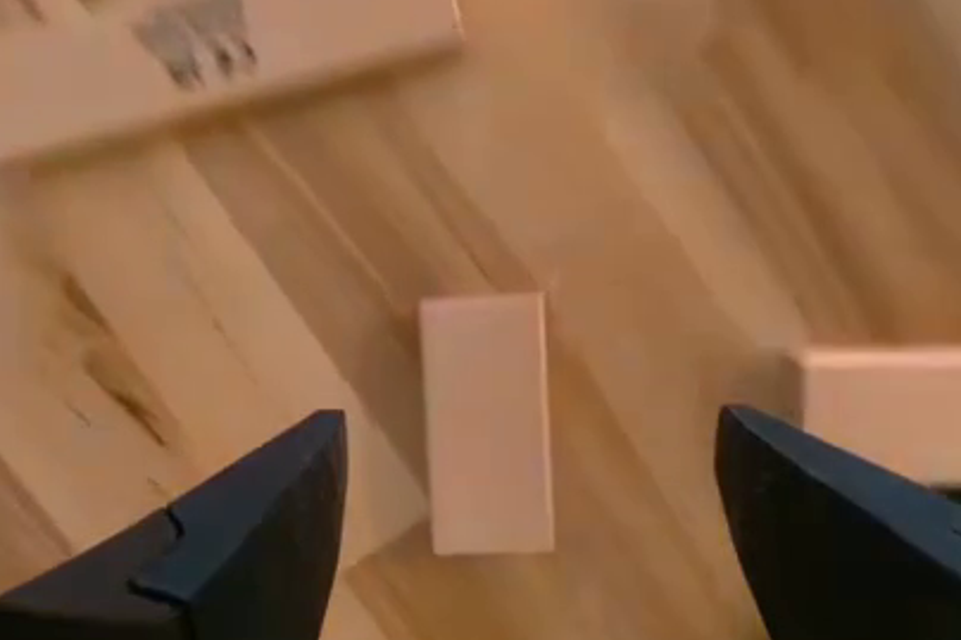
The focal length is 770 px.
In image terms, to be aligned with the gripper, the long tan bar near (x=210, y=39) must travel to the right.
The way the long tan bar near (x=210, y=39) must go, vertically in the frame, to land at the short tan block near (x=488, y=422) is down.
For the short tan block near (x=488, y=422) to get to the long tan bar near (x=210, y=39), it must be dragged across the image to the left.
